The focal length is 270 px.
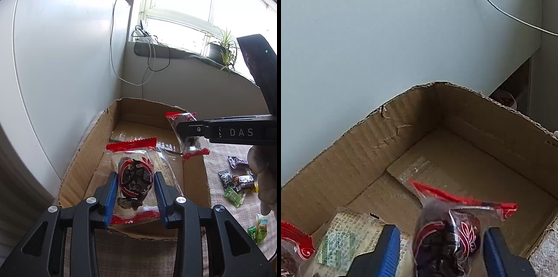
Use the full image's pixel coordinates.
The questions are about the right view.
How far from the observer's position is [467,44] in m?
0.392

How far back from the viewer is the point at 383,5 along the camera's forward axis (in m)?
0.263

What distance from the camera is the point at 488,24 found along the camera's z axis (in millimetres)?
408

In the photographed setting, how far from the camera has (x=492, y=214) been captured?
11.4 cm

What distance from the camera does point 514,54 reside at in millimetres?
516

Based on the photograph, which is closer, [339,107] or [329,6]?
[329,6]

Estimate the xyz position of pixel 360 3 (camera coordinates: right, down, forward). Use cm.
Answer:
(-6.1, -13.7, 24.4)

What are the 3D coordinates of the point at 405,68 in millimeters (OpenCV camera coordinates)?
(-18, -88, 328)

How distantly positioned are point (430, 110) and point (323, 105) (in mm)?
111

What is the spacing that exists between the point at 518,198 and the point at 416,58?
0.213 metres

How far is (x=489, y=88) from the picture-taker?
504mm

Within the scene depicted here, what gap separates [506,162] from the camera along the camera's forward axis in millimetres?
239

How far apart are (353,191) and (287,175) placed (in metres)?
0.080

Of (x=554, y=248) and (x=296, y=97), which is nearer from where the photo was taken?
(x=554, y=248)

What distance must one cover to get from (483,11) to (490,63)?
0.106 m

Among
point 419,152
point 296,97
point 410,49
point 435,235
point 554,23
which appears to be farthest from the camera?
point 554,23

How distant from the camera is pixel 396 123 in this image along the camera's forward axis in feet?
0.849
